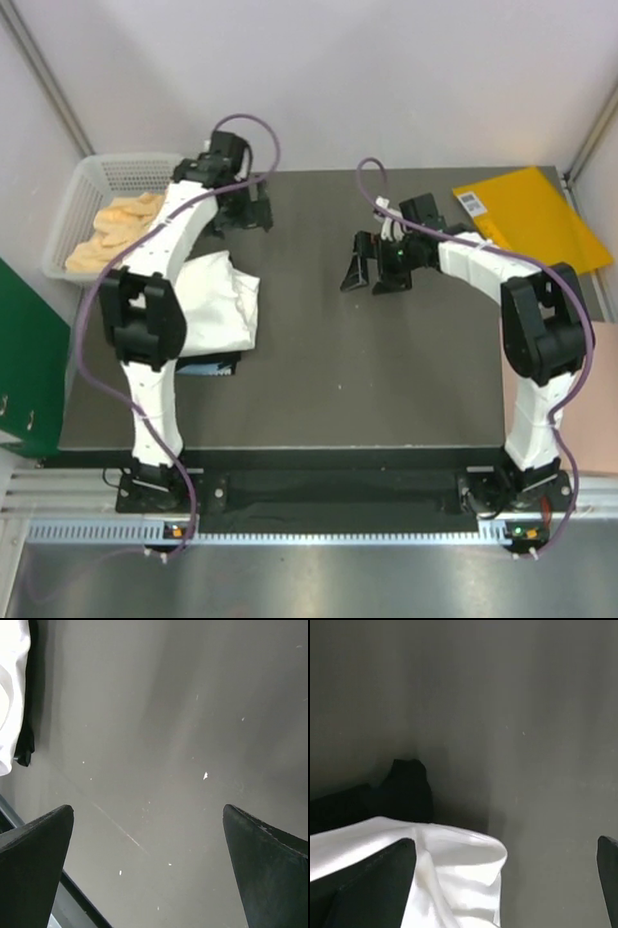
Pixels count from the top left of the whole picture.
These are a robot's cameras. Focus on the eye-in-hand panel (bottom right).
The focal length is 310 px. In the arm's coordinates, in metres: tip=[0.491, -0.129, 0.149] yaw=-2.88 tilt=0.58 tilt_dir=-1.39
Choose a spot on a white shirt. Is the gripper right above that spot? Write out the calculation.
White shirt: pixel (452, 904)
Going straight down, the gripper lands at: (498, 784)
Offset right in the image ≈ -0.038 m
Offset up in the image ≈ -0.079 m
Image right, in the arm's axes = (cos(yaw), sin(yaw)) = (cos(-2.88), sin(-2.88)) = (-0.966, -0.259)
Image up, in the arm's axes = (-sin(yaw), cos(yaw)) = (0.259, -0.966)
Move = offset right · image right + offset up · image up = -0.038 · (-0.966, -0.259) + (-0.079) · (0.259, -0.966) = (0.016, 0.086) m
Target = tip + move = (0.491, -0.129) + (0.016, 0.086) = (0.507, -0.043) m
Distance to move = √(0.016² + 0.086²) = 0.087 m
Lined up (within 0.02 m)? 0.087 ≥ 0.02, so no
